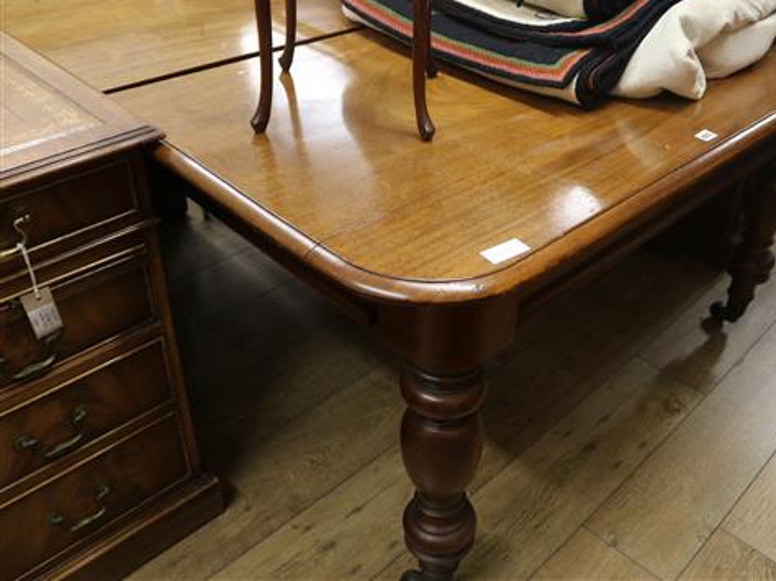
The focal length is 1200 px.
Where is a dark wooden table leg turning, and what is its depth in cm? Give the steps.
Location: (441, 468)
Edges: (436, 580), (444, 377)
Apparent size = sqrt((444 - 436)^2 + (580 - 377)^2) = 203 px
Real size: about 37.5 cm
Depth = focal length * real size / apparent size = 1200 * 37.5 / 203 = 221.7 cm
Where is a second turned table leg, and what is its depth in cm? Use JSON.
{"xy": [762, 228], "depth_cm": 323.9}
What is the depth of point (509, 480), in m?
2.947
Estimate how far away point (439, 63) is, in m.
2.625
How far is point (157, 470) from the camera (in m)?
2.642
